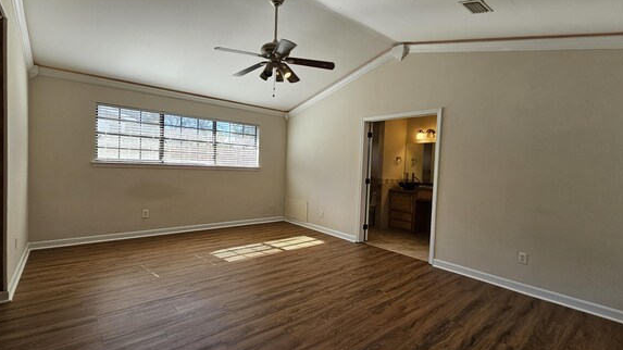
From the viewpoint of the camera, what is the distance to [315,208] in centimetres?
605

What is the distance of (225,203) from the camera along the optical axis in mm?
6009

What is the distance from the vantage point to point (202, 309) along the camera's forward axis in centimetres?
274

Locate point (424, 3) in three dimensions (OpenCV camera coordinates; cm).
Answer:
(110, -166, 291)

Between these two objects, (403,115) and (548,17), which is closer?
(548,17)

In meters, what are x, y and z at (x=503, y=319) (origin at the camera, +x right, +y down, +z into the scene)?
(1.78, 1.33, 2.76)

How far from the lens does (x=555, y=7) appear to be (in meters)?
2.53

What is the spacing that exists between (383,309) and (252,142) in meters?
4.52

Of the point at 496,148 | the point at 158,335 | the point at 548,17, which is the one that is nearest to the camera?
the point at 158,335

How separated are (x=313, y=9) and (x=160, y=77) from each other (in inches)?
107

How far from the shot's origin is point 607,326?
271 cm

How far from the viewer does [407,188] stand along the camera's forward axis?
246 inches

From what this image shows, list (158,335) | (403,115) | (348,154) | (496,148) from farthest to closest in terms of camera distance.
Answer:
(348,154) > (403,115) > (496,148) > (158,335)

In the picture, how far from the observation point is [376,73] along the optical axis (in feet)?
15.9

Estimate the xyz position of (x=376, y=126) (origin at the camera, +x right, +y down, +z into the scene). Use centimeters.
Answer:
(130, -96, 598)

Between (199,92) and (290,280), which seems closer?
(290,280)

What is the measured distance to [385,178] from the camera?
6.34 meters

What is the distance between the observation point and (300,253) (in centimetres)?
447

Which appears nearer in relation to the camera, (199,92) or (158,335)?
(158,335)

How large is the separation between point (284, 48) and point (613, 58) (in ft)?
10.4

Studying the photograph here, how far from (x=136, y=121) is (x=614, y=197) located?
20.5 ft

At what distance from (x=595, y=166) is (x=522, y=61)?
4.43 feet

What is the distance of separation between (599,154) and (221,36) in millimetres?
4305
